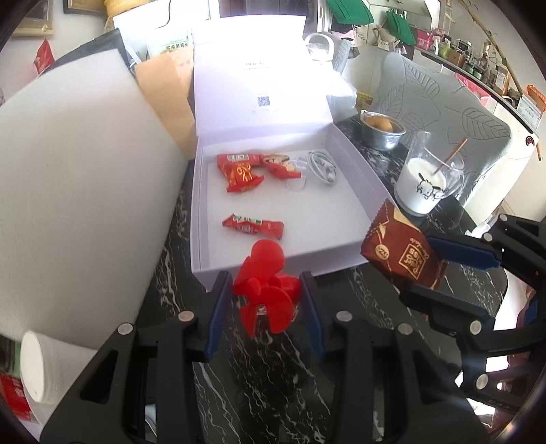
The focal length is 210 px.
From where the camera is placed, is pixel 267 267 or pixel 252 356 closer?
pixel 267 267

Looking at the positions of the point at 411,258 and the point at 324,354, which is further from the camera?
the point at 411,258

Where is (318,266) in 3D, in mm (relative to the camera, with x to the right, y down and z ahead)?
(55, 49, 207)

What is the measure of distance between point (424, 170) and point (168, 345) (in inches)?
11.83

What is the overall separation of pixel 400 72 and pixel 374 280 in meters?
0.591

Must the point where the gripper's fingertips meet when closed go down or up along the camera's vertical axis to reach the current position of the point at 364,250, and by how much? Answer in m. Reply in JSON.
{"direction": "up", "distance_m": 0.019}

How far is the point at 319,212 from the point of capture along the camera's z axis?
0.894 ft

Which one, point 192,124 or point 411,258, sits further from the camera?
point 192,124

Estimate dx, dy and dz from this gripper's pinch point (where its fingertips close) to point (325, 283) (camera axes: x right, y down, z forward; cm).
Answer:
(6.6, 3.6, 8.6)

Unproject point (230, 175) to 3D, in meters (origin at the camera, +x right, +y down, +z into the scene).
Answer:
(-0.048, -0.060, 0.281)

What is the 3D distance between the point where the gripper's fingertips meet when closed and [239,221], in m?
0.117

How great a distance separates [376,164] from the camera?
342 mm

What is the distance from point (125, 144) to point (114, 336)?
8.59 inches

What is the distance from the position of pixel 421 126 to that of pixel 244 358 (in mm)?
639

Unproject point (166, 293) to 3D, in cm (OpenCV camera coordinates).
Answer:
(-11.4, 8.5, 21.2)

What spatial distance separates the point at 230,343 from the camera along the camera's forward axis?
18.2 centimetres

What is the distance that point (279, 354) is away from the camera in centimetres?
17.4

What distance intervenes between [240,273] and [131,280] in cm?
16.0

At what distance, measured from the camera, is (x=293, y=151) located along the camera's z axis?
0.353 m

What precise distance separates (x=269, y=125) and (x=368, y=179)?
0.557 ft

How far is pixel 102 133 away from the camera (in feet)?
0.509

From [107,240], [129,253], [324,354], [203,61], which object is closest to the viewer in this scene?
[324,354]

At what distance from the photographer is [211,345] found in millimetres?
68

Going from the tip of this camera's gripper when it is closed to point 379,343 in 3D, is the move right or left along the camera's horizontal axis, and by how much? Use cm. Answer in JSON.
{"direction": "right", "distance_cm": 4.5}

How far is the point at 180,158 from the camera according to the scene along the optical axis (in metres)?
0.320

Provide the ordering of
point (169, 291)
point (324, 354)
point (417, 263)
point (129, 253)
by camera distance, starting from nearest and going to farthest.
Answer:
point (324, 354) → point (417, 263) → point (129, 253) → point (169, 291)

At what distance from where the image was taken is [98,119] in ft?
0.480
